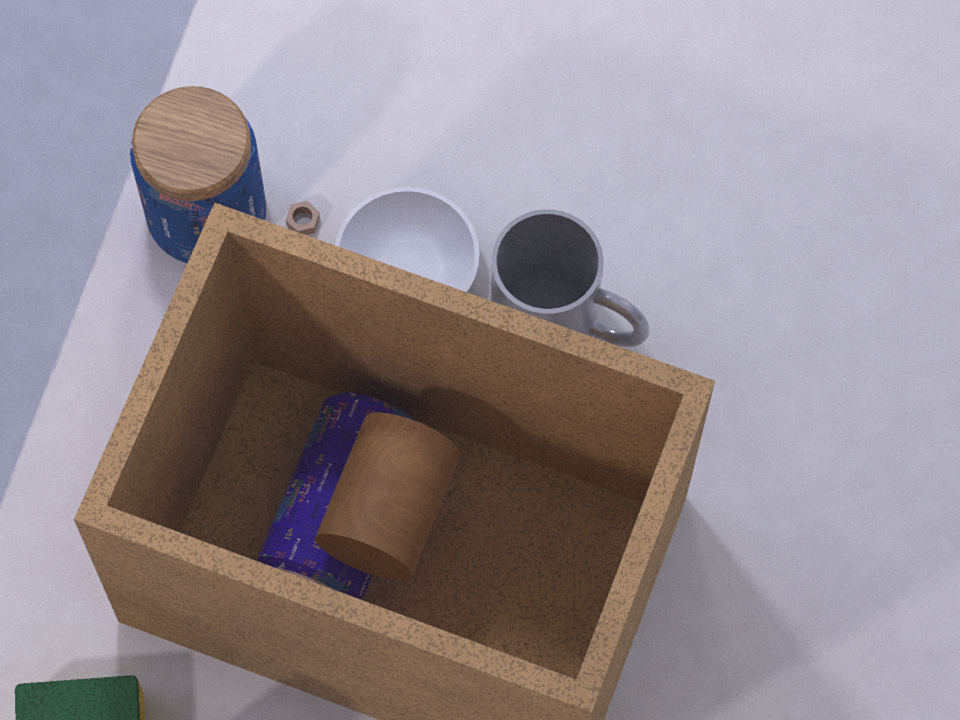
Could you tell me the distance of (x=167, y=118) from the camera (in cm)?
177.9

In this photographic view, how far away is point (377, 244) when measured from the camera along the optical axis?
73.79 inches

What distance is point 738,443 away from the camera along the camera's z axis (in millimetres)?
1835

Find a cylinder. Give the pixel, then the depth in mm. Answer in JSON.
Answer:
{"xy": [388, 496], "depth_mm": 1692}

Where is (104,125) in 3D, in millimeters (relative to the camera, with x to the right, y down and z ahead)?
(-360, -225, 2797)

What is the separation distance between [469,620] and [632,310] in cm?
21.5

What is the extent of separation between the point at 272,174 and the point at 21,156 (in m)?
0.943

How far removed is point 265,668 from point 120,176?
1.103 meters

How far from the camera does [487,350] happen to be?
1666mm

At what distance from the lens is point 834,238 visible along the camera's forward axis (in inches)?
74.10

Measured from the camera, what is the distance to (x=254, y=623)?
1657 millimetres

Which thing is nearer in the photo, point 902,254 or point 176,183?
point 176,183

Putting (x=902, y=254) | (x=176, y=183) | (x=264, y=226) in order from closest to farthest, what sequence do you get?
(x=264, y=226) < (x=176, y=183) < (x=902, y=254)

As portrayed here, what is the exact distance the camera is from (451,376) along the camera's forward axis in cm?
173.2

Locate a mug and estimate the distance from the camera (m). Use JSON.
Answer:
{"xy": [559, 276], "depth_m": 1.868}

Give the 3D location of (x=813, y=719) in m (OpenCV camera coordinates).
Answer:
(0.203, 0.219, 1.775)

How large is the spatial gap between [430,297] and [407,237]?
0.819 feet

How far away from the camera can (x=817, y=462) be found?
1.831m
